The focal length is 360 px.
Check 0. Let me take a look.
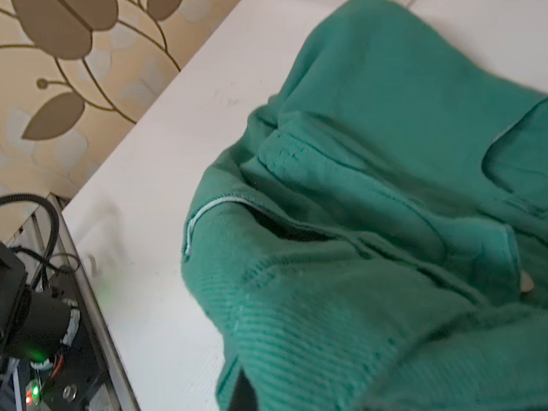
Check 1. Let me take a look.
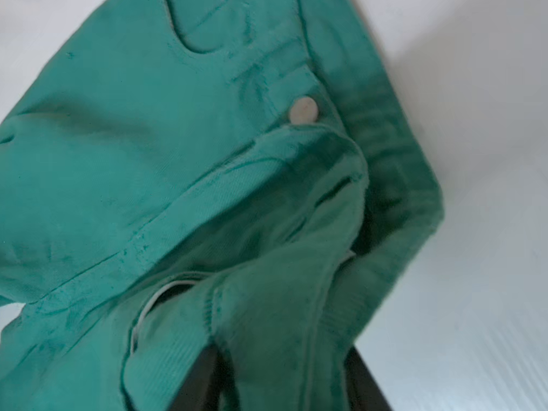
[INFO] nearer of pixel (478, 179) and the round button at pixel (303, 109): pixel (478, 179)
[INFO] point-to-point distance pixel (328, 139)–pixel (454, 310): 9 cm
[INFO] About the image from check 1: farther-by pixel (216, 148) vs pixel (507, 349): 6 cm
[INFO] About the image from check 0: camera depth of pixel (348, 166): 28 cm
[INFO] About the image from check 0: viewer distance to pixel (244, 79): 51 cm
